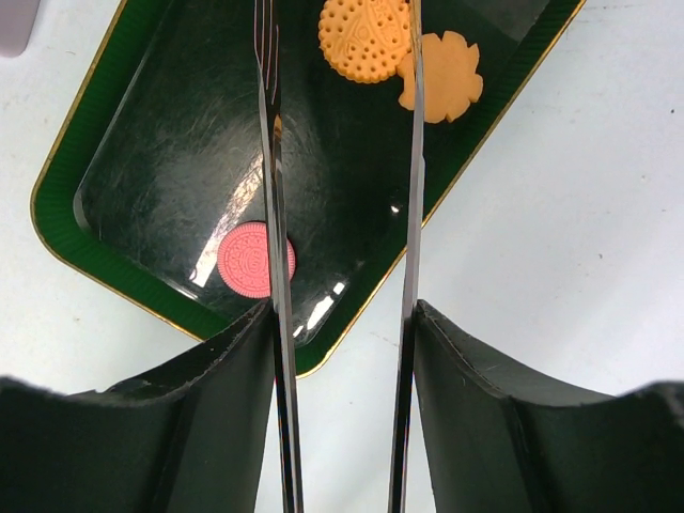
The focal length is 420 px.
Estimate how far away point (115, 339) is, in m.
0.263
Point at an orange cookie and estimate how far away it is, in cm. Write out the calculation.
Pixel: (364, 36)
Edge pixels: (320, 41), (408, 41)
Apparent size = 408 - 320 = 88 px
True size ≈ 4.4 cm
Depth = focal length · true size / apparent size = 420 · 4.4 / 88 = 21.0 cm
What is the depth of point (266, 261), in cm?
23.9
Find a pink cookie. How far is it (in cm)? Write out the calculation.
Pixel: (243, 250)
Edge pixels: (240, 226), (245, 295)
Apparent size = √((245 - 240)² + (295 - 226)²) = 69 px
True size ≈ 4.1 cm
Depth = focal length · true size / apparent size = 420 · 4.1 / 69 = 25.0 cm
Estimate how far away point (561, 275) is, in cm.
25.3
